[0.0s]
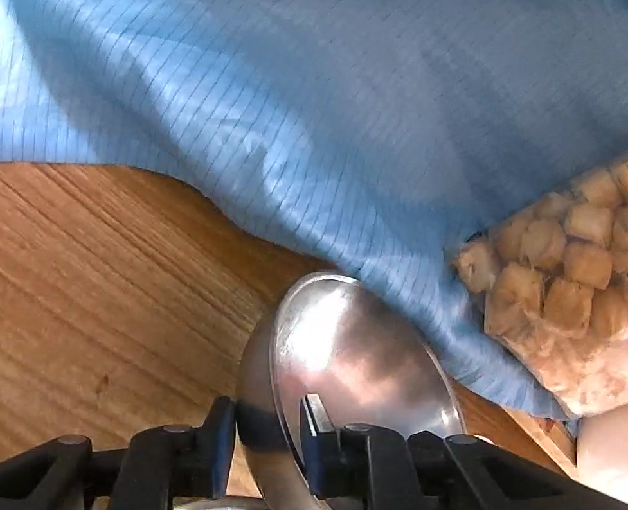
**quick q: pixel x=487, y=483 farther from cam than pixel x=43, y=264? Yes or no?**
No

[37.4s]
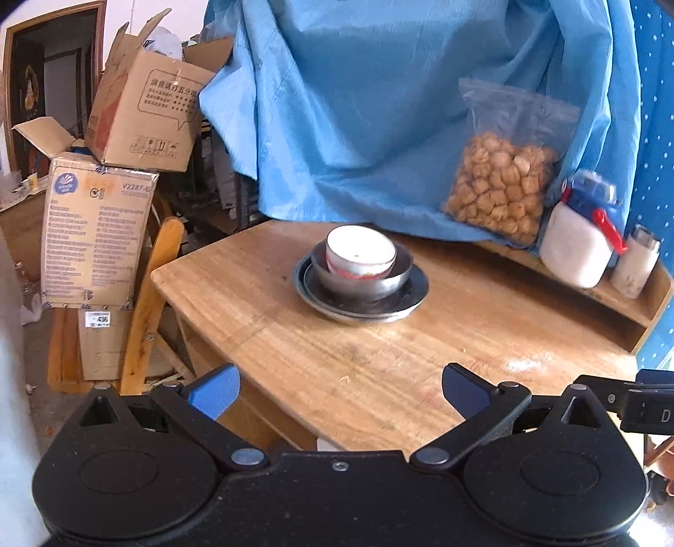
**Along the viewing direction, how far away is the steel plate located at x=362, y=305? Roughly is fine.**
365 millimeters

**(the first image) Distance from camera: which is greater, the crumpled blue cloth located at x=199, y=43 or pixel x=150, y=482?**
The crumpled blue cloth located at x=199, y=43

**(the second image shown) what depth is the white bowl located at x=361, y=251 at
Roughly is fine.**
377 millimeters

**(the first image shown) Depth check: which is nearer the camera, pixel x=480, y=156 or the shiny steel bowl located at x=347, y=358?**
The shiny steel bowl located at x=347, y=358

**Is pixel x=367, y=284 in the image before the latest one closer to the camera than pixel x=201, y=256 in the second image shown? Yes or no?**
Yes

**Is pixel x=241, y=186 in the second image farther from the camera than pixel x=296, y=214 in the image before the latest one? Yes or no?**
Yes

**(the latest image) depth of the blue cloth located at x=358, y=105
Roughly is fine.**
494 millimeters

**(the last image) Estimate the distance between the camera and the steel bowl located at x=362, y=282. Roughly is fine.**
353 millimeters

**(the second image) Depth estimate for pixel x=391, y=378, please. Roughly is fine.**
312 millimeters

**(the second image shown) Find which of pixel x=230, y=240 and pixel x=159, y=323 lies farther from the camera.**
Pixel x=159, y=323

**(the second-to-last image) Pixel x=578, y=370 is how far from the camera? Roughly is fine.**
218 millimeters

